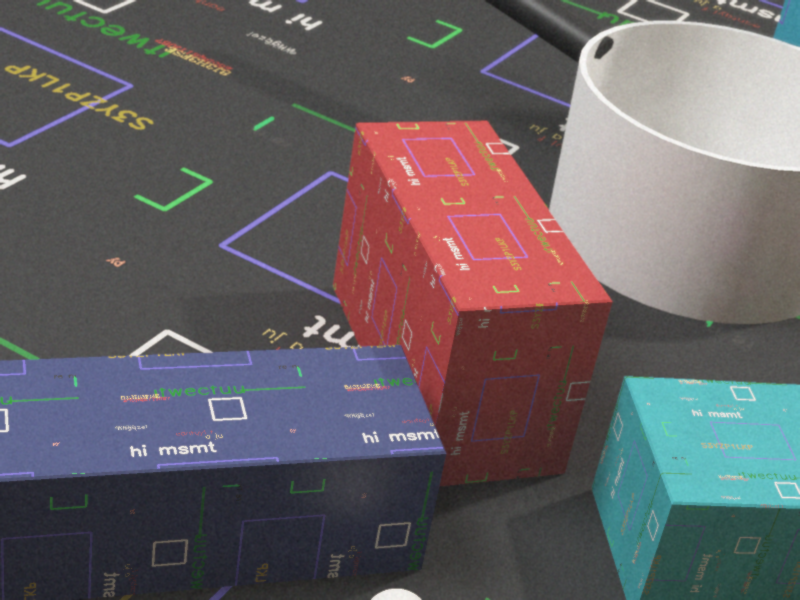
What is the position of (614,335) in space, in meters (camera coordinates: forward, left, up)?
(0.738, -0.109, -0.018)

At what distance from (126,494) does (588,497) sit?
0.702 ft

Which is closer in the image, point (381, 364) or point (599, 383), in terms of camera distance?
point (381, 364)

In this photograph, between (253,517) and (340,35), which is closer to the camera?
(253,517)

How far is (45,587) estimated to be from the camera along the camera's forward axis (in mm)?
535

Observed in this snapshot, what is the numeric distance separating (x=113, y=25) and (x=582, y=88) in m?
0.345

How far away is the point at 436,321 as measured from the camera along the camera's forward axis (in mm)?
594

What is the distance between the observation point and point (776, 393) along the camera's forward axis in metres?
0.607

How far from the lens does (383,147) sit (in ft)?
2.188

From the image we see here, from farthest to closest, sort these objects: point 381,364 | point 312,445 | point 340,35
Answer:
point 340,35
point 381,364
point 312,445

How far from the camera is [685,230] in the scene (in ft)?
2.410

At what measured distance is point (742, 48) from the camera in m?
0.848

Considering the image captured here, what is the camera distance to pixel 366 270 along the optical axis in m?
0.681

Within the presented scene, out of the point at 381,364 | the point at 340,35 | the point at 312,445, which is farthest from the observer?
the point at 340,35

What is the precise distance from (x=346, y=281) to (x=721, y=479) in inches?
9.08

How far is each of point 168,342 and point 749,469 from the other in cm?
27.5

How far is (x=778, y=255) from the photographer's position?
2.427 feet

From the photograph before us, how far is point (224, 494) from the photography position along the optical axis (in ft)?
1.739

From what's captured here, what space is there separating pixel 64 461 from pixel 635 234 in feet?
1.148

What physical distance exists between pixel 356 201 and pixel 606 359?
0.148m

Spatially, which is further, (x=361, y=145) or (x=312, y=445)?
(x=361, y=145)

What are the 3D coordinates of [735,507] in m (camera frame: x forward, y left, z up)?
(0.545, -0.126, -0.078)

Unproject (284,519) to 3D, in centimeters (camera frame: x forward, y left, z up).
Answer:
(54.5, 4.3, -8.3)
